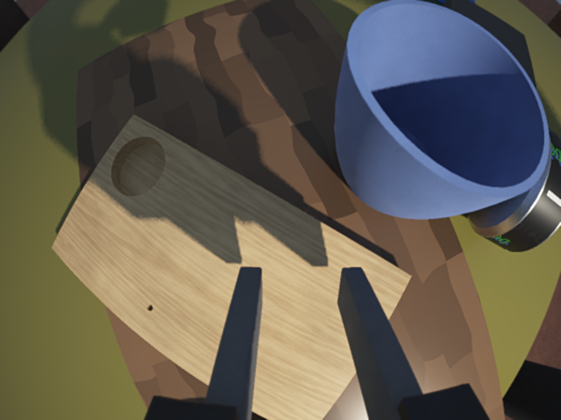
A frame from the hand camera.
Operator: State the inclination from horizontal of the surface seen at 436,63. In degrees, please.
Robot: 86
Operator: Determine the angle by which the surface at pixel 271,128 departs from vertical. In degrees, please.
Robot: 90
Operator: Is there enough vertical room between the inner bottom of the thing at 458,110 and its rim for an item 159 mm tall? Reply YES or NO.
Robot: NO.
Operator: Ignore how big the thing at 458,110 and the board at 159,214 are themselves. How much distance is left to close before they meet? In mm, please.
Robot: 22
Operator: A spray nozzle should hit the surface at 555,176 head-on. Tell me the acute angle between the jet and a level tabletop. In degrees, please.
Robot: 73
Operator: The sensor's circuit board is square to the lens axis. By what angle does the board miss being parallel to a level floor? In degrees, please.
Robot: 13
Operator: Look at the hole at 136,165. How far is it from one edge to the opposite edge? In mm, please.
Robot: 43
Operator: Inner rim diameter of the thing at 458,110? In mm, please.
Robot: 93
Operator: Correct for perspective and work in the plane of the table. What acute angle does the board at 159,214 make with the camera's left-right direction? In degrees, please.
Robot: 31
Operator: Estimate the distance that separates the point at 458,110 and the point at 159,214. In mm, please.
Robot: 198
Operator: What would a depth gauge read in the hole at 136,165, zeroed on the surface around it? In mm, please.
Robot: 12
